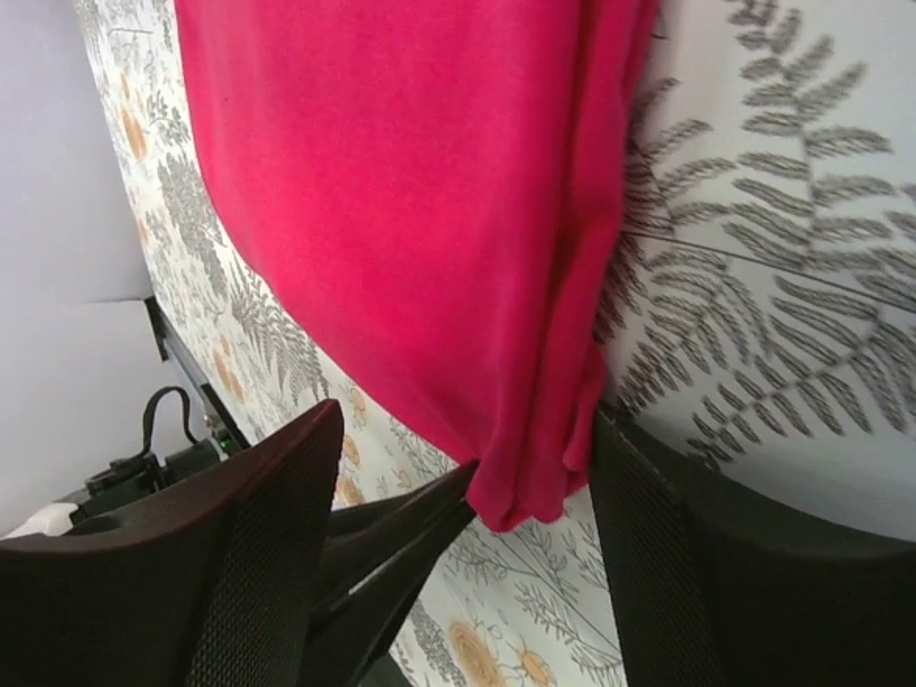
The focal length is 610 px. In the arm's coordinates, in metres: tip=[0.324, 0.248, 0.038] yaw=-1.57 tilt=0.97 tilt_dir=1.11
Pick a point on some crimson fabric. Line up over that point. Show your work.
Crimson fabric: at (410, 114)
Spot straight below the gripper: (473, 406)
Gap right in the image: about -0.020 m
Gap up in the image: about 0.066 m
Image right, in the arm's axes = (cos(yaw), sin(yaw)) = (cos(-1.57), sin(-1.57)) = (0.001, -1.000)
Image up, in the arm's axes = (-sin(yaw), cos(yaw)) = (1.000, 0.001)
Move = gap right * image right + gap up * image up = -0.020 * (0.001, -1.000) + 0.066 * (1.000, 0.001) = (0.066, 0.020) m
Target = tip + move = (0.324, 0.248) + (0.066, 0.020) = (0.390, 0.268) m
Distance to move = sqrt(0.066^2 + 0.020^2) = 0.069 m
Lined up before moving (within 0.02 m)? 0.069 >= 0.02, so no
